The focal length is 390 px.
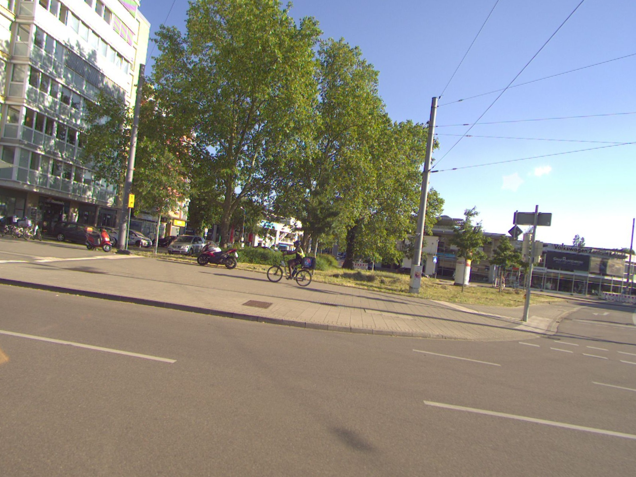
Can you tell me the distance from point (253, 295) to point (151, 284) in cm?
301

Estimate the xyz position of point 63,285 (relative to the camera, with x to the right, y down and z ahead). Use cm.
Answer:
(-578, 102, 870)

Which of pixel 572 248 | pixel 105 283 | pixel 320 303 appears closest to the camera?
pixel 105 283

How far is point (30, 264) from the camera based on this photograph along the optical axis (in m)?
12.4

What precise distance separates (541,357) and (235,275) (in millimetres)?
12109

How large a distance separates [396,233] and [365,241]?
6849 mm

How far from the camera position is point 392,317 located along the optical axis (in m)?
11.7

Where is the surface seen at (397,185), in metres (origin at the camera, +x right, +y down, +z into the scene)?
(8.20, -5.27, 40.99)

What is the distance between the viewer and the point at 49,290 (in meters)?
8.36

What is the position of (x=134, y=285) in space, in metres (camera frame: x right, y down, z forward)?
(-4.99, 1.23, 10.48)

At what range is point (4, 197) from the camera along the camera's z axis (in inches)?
1065

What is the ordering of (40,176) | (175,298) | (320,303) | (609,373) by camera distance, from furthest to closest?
1. (40,176)
2. (320,303)
3. (175,298)
4. (609,373)

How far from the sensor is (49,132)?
1177 inches

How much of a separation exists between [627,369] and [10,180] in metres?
33.2

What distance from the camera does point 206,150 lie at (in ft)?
124

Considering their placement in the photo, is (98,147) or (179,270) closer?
(179,270)

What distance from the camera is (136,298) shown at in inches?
328

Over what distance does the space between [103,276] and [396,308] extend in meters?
9.71

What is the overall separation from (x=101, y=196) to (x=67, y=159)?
5270mm

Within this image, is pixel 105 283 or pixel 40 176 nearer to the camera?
pixel 105 283

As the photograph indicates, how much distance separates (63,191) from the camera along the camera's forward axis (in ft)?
100

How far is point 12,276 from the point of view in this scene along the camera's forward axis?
29.9 feet

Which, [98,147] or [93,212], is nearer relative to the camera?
[98,147]
